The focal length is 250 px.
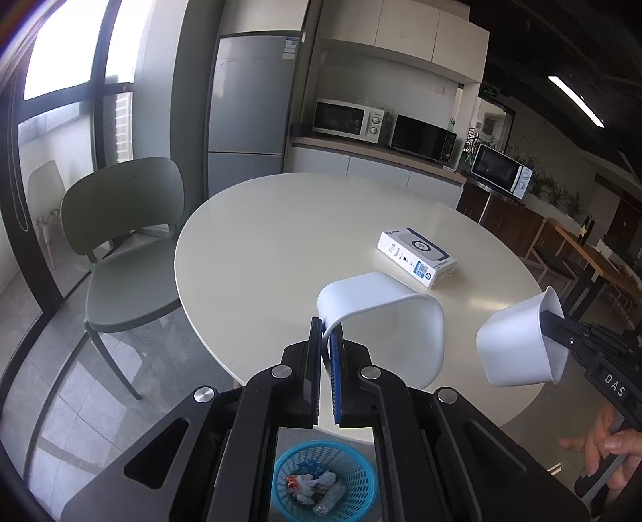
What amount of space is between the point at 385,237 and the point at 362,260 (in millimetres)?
57

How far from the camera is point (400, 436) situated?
0.050 metres

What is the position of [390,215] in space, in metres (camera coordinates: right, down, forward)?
(0.152, -0.114, 0.549)

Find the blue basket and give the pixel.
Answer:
(361, 478)

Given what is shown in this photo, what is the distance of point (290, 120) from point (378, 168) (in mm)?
622

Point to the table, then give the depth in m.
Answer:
(257,225), 0.416 m

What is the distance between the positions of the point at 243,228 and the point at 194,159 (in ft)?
4.658

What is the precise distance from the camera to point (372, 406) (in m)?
0.067

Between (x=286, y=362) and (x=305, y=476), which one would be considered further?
(x=305, y=476)

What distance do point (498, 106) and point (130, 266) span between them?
5117 millimetres

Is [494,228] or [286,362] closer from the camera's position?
[286,362]

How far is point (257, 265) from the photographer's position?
0.325 m

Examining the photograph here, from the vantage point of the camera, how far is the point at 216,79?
3.442 ft

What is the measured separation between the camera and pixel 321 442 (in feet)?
1.733

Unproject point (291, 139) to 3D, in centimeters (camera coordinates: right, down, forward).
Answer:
(-20.6, -78.4, 138.8)

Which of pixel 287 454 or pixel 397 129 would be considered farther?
pixel 397 129

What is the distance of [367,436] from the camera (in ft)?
0.542

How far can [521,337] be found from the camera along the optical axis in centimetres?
10.8

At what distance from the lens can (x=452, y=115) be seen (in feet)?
5.154
